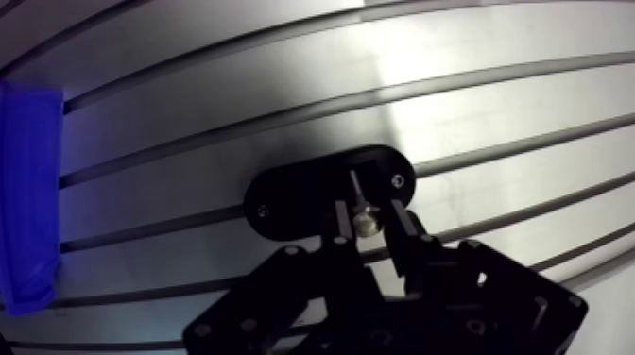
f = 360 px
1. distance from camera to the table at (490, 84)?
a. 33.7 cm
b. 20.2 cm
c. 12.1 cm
b. 20.2 cm
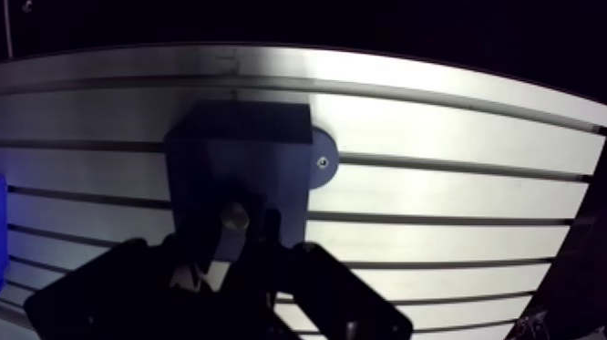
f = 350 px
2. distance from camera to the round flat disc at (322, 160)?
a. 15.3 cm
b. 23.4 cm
b. 23.4 cm
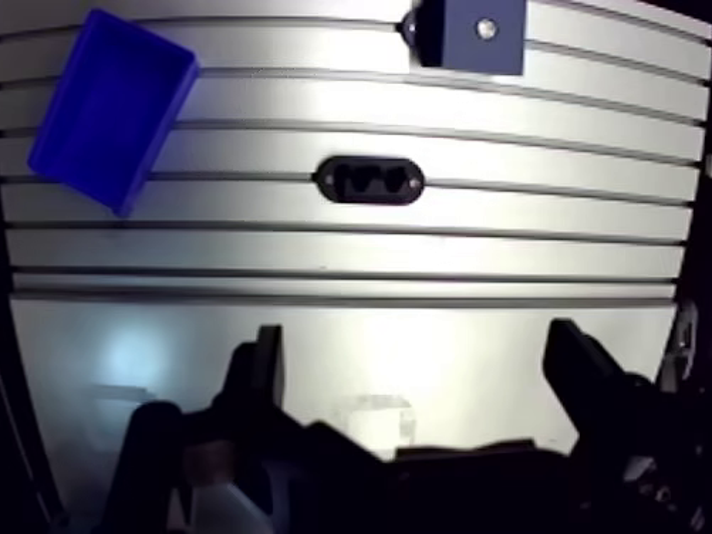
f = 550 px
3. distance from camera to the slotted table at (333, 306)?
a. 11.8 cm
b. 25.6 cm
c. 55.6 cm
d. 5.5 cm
c. 55.6 cm
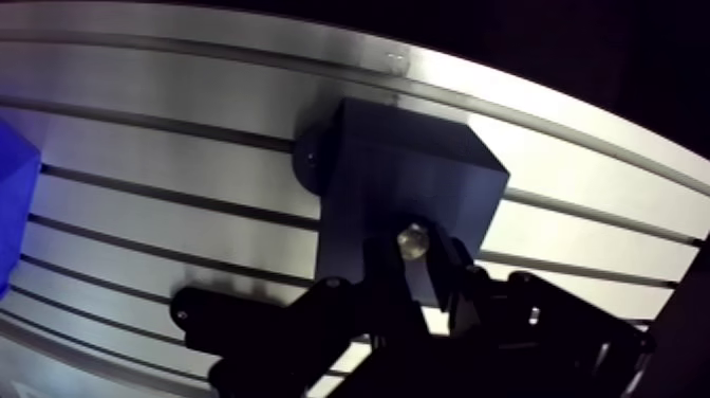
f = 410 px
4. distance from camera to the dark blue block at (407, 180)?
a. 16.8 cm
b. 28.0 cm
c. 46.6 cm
a. 16.8 cm
